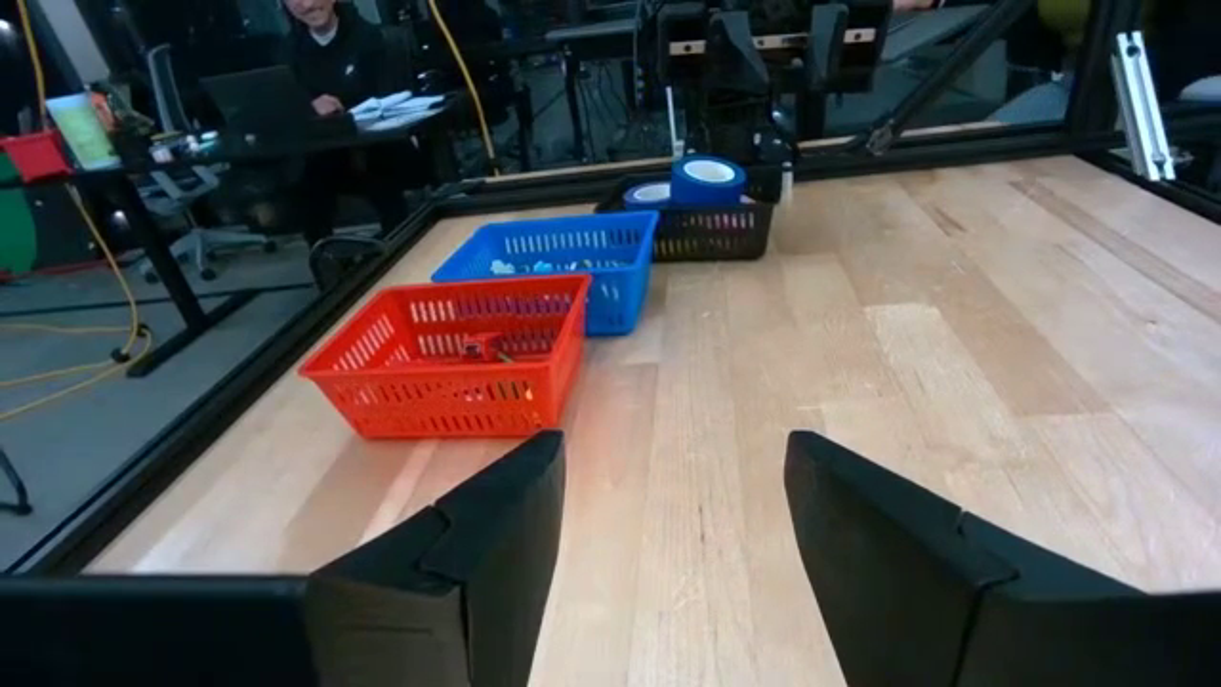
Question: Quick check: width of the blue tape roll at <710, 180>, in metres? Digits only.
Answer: 0.060

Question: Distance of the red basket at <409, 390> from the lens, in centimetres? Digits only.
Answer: 34.4

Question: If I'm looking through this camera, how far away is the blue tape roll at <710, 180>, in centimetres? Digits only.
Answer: 52.0

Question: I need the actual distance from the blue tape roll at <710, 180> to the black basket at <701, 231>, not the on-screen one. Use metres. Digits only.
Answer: 0.044

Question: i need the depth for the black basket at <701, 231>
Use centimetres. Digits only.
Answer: 52.0

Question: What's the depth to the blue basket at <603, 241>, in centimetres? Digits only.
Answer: 51.1

